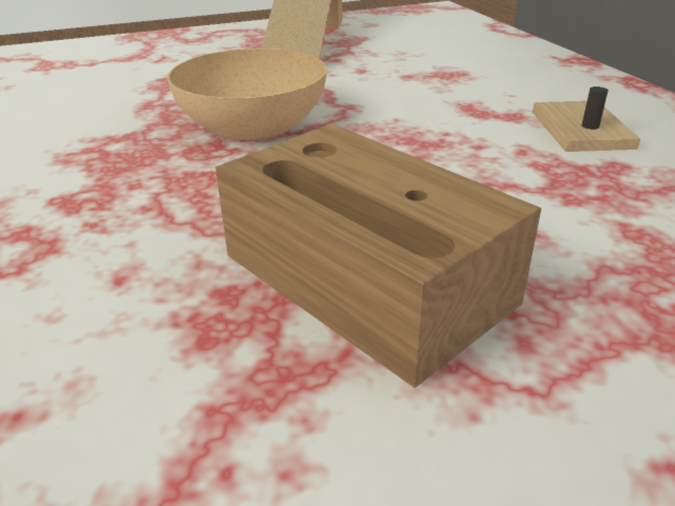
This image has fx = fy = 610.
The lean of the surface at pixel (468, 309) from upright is 0°.
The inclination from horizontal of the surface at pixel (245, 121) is 61°.
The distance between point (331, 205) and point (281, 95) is 7 in.
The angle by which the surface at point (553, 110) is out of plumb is 90°.
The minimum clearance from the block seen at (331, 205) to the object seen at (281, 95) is 4 in.
